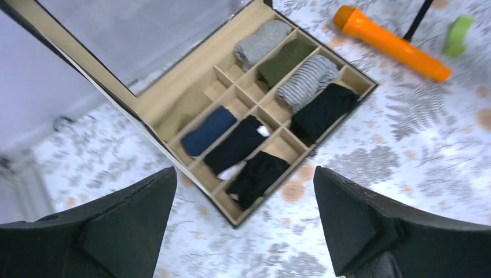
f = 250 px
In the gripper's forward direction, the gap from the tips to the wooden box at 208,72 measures 31.7 cm.
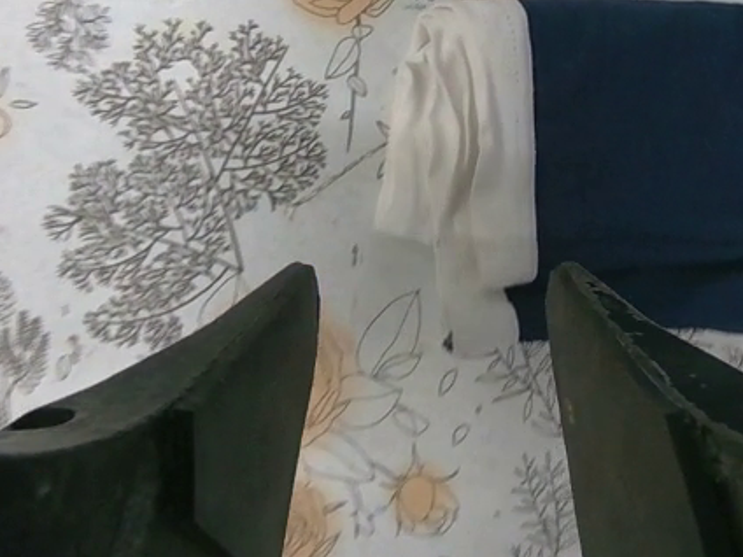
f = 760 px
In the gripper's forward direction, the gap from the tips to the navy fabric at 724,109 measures 5.2 cm.
